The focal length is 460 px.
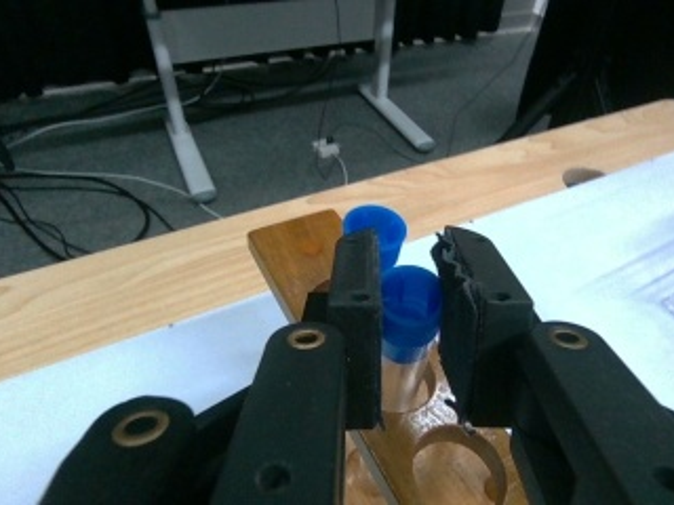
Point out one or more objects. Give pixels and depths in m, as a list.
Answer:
- blue-capped tube (409, 310): 0.088 m

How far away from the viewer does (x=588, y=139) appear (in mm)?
439

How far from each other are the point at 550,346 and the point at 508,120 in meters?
1.84

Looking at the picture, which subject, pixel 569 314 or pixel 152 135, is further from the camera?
pixel 152 135

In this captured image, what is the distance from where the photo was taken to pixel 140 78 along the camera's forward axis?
6.165 ft

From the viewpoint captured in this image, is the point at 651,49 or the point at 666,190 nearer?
the point at 666,190

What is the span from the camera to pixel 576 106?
1370mm

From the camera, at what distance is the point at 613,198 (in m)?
0.34

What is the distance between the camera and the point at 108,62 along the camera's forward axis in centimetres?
178.8

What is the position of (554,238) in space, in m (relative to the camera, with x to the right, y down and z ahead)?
(0.148, -0.009, 0.300)

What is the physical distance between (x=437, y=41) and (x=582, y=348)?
251.6cm

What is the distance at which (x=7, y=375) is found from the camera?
246mm

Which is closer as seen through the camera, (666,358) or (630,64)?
(666,358)

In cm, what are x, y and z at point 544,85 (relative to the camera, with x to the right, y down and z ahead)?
(63.4, -51.1, 135.3)

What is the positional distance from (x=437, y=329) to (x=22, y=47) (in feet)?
6.70

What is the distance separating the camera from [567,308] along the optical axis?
25.6 centimetres

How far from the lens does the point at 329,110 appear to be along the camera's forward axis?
5.743ft

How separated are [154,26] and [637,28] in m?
1.31
